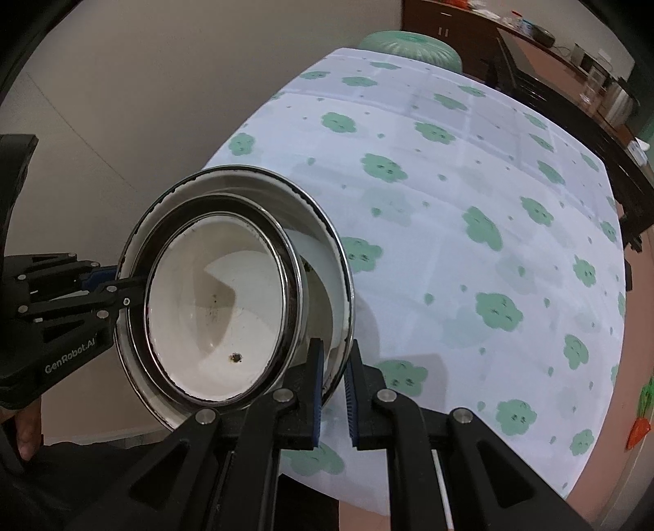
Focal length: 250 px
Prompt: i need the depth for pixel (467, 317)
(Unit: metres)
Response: 0.248 metres

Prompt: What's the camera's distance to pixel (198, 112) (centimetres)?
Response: 50.0 centimetres

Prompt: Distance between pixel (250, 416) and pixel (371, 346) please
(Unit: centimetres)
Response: 20.0 centimetres

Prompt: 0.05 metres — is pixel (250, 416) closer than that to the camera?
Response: no

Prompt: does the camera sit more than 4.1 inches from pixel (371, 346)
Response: yes

